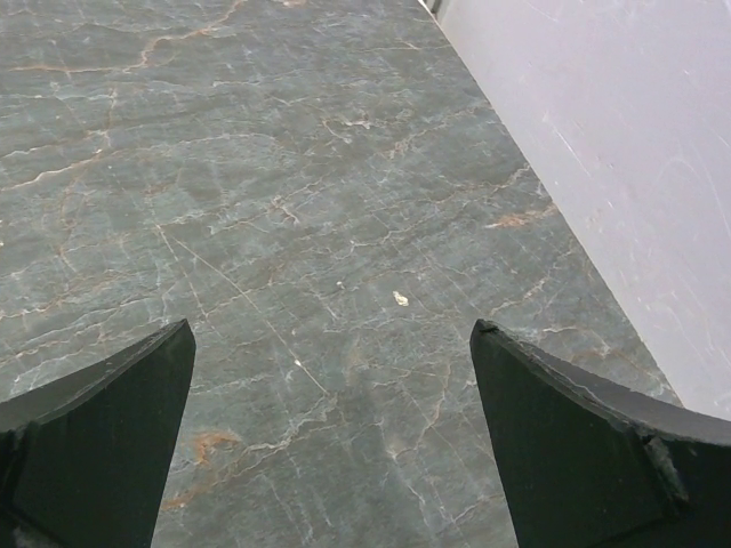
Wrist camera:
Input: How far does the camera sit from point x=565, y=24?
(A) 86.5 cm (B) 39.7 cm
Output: B
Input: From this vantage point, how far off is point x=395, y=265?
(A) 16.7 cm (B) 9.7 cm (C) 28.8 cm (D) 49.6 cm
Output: C
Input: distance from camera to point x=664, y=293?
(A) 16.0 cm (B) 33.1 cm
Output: B
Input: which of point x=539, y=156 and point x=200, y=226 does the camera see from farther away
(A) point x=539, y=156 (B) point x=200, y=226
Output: A
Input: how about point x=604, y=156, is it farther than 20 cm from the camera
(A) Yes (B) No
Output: A
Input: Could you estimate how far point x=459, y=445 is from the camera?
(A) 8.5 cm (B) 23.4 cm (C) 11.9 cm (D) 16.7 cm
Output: B
